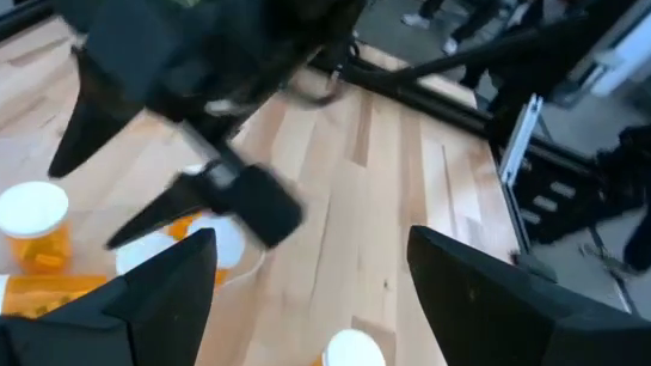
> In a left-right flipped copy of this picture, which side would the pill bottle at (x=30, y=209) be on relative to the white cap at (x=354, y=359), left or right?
right
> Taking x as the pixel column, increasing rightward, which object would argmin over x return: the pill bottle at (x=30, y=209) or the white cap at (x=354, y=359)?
the pill bottle
